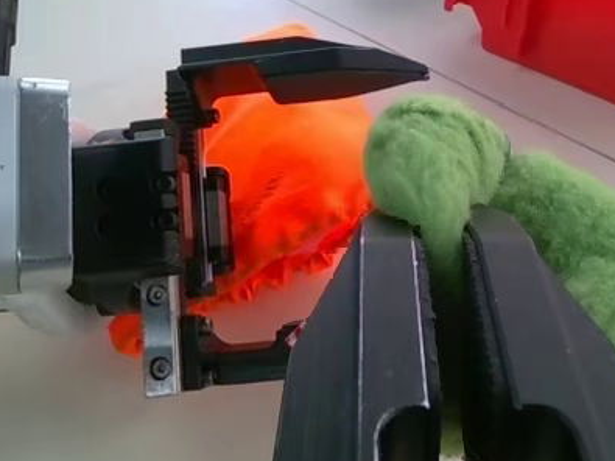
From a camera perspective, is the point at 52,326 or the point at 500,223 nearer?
the point at 500,223

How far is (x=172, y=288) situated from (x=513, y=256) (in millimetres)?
121

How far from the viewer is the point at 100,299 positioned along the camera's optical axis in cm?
17.9

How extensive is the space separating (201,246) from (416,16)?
1.033ft

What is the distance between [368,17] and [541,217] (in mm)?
384

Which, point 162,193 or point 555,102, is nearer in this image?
point 162,193

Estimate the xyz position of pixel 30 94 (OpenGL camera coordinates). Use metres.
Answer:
(-0.057, 0.029, -0.132)

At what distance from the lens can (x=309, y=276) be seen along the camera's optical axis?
25.4cm

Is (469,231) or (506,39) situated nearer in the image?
(469,231)

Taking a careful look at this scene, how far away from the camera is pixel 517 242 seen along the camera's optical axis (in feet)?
0.25

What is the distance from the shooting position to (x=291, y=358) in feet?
0.21

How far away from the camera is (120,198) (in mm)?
164

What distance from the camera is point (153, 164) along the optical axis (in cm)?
16.5

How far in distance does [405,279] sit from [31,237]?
3.49 inches

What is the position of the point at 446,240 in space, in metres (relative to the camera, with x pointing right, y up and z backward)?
(0.018, -0.001, -0.080)

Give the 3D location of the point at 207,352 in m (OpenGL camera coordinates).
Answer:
(-0.028, -0.035, -0.183)

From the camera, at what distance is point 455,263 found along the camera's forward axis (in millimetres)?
81

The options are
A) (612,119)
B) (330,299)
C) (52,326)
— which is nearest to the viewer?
(330,299)

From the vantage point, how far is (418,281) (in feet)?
0.23

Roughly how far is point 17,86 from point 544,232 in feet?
0.36

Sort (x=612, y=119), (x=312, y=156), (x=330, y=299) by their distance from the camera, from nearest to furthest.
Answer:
1. (x=330, y=299)
2. (x=312, y=156)
3. (x=612, y=119)

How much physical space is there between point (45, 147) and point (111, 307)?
0.210 ft

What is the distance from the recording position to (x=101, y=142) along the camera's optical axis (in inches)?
6.73
